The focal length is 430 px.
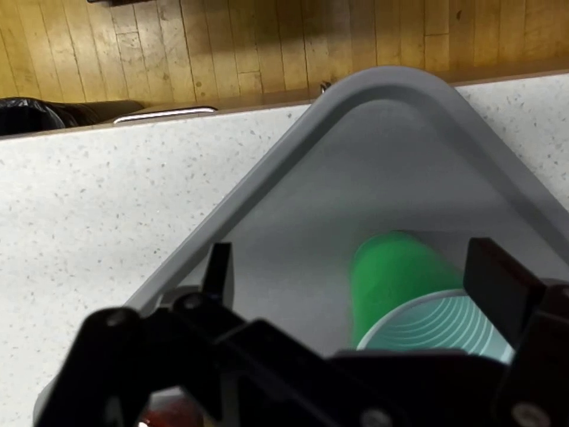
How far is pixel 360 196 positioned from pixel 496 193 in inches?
3.54

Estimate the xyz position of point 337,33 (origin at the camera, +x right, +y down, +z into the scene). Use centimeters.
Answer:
(13.2, -45.1, 109.6)

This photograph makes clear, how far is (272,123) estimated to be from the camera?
287mm

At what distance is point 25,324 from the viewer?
33.6 cm

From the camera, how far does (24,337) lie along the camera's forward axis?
340mm

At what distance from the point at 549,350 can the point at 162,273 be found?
0.26 m

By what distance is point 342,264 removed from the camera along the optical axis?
1.034ft

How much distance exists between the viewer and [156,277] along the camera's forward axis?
31.2cm

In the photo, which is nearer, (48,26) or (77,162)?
(77,162)

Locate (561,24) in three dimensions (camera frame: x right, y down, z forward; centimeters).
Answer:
(68.2, -46.7, 110.2)

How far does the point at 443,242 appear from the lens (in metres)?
0.31

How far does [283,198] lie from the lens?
300mm

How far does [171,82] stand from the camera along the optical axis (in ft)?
3.68

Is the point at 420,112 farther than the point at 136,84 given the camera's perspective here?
No

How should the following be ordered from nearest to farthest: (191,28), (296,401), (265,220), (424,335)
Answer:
(296,401), (424,335), (265,220), (191,28)

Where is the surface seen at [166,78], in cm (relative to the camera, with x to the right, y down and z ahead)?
(-30.6, -35.0, 111.8)

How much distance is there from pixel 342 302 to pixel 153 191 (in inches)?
6.28

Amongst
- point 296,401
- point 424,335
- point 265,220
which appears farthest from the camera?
point 265,220

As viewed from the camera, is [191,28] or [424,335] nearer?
[424,335]

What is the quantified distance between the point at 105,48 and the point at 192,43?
0.23m

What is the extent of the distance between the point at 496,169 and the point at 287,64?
91.4cm

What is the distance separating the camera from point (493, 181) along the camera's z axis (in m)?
0.29

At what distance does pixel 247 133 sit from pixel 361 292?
0.13 meters
